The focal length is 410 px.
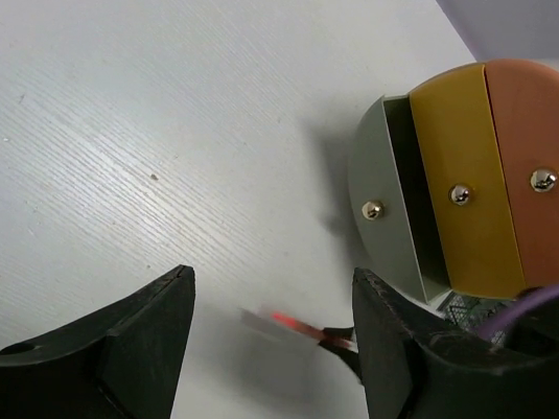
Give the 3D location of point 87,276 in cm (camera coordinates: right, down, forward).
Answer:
(-15.8, 5.5, 33.5)

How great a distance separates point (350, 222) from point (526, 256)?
0.192 metres

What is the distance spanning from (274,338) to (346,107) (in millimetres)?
287

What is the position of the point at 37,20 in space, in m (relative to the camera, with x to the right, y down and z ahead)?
(-0.193, -0.150, 0.334)

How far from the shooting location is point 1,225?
1.009ft

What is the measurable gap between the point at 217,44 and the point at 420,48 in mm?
328

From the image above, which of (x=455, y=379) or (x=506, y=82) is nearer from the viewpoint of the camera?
(x=455, y=379)

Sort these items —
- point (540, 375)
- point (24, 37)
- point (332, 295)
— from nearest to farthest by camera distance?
point (540, 375), point (24, 37), point (332, 295)

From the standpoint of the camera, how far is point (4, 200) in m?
0.310

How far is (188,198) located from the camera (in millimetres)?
389

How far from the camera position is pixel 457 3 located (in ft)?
2.112

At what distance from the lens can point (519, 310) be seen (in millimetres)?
259

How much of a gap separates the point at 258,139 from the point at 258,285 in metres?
0.153

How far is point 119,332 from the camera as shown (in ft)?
0.279

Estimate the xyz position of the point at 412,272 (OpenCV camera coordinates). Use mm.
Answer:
(137, 65, 419)

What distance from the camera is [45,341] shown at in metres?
0.080

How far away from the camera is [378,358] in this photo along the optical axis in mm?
103

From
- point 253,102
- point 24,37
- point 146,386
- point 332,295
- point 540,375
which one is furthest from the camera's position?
point 332,295

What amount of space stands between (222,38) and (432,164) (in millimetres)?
249

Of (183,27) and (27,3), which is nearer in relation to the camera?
(27,3)

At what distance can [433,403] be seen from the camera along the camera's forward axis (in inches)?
2.63

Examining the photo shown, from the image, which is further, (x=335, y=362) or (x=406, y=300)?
(x=335, y=362)

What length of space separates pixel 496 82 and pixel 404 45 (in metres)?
0.256
